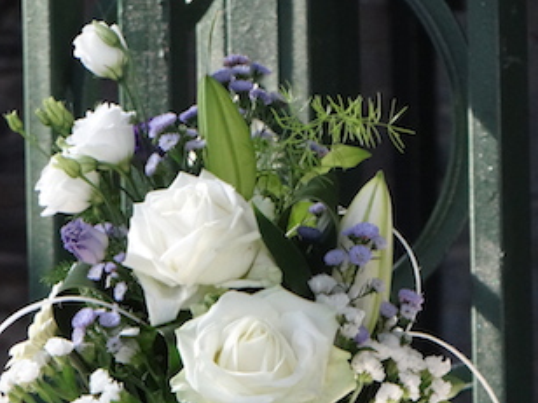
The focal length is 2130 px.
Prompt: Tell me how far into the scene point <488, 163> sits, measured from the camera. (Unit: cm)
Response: Estimated at 140.4 cm.

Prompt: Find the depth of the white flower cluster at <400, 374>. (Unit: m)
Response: It's 1.114 m away.

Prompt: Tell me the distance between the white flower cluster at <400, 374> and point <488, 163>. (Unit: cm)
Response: Close to 33.3 cm.

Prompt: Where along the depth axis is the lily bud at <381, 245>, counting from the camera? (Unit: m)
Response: 1.133 m from the camera.

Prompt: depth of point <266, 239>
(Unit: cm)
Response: I'd estimate 111.5 cm.

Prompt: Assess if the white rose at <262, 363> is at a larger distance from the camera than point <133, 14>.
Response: No

